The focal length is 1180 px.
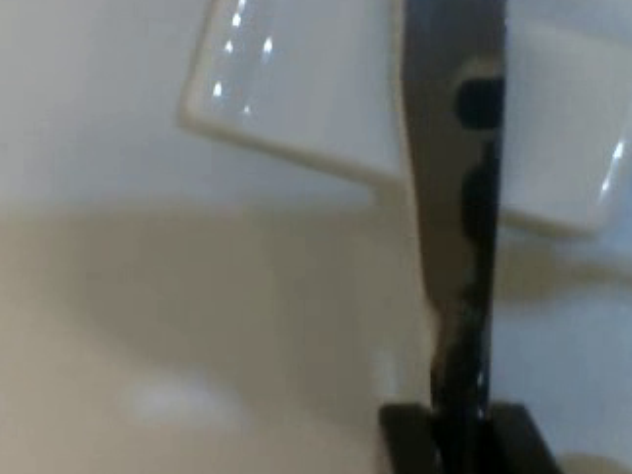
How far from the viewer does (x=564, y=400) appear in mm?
211

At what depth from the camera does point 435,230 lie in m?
0.165

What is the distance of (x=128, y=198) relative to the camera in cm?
21.9

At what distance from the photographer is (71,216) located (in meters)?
0.221

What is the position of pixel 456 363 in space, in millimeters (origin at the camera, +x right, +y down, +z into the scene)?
(20, 18, 170)

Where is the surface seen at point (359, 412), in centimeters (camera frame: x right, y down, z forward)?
(0.8, 3.2, 21.5)

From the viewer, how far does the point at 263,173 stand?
0.217 metres

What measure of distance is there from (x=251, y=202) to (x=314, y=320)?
0.080ft

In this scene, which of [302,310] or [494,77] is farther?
[302,310]

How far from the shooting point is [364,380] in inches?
8.45

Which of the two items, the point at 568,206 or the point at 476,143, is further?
the point at 568,206

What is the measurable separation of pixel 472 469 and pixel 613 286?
5.3 centimetres

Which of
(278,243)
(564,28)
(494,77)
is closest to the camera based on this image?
(494,77)

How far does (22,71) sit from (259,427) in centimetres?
8.0

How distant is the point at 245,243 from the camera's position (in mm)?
217

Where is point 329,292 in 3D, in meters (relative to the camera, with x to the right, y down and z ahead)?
(0.003, 0.010, 0.215)

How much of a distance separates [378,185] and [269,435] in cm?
5.0

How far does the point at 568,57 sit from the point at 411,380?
2.45 inches

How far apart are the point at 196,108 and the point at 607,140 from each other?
0.069 metres

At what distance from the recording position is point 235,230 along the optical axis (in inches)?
8.55

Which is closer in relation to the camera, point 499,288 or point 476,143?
point 476,143

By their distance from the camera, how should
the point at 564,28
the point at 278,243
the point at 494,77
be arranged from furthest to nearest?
1. the point at 278,243
2. the point at 564,28
3. the point at 494,77

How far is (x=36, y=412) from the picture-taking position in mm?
221
